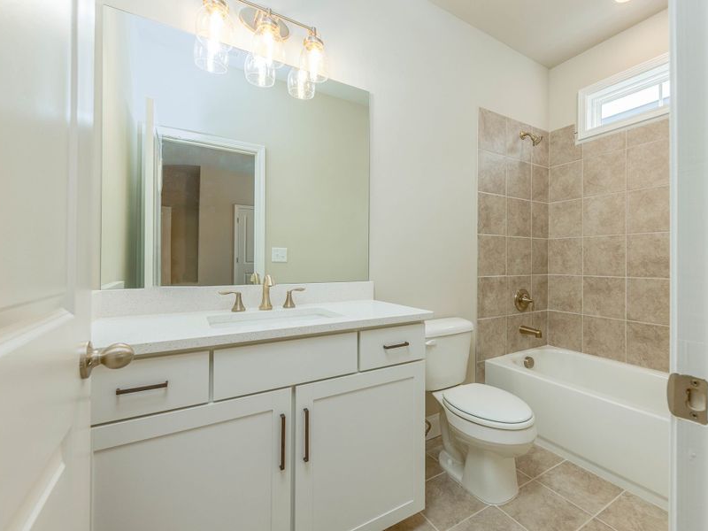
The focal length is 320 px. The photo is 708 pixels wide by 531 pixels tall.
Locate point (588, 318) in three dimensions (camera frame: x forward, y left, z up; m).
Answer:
(2.42, -1.74, -0.39)

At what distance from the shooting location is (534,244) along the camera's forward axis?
101 inches

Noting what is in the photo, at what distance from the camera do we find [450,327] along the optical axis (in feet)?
5.97

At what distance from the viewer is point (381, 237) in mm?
1814

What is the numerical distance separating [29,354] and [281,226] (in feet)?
4.15

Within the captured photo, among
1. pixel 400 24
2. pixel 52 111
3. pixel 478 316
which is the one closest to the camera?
pixel 52 111

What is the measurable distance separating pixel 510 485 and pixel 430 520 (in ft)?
1.45

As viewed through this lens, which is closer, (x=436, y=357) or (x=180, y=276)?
(x=180, y=276)

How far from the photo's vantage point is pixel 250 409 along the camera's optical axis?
94 centimetres

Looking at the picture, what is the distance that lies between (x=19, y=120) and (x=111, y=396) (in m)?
0.73

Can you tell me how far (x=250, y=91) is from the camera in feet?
4.74

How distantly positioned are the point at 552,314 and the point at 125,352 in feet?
9.58

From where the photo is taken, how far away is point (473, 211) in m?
2.20

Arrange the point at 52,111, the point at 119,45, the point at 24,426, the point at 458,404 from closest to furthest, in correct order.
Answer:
the point at 24,426 < the point at 52,111 < the point at 119,45 < the point at 458,404

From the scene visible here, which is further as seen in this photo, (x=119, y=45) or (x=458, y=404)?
(x=458, y=404)

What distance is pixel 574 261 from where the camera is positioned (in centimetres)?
252

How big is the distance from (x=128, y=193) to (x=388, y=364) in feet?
4.05

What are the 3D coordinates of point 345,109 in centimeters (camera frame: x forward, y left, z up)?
(170, 5, 83)

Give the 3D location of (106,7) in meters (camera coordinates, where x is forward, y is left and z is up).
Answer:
(1.17, 0.93, 0.97)

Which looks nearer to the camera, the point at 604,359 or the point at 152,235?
the point at 152,235

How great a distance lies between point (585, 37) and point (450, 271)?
1.95 m

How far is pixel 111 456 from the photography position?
0.78 metres

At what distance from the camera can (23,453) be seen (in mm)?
288
